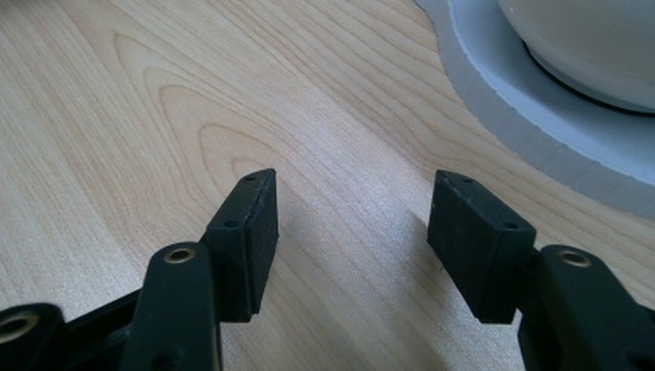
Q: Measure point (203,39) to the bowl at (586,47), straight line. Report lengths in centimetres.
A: roughly 14.5 centimetres
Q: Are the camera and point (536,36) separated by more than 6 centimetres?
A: yes
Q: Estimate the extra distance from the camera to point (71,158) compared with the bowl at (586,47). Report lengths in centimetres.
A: By about 3.2 centimetres.
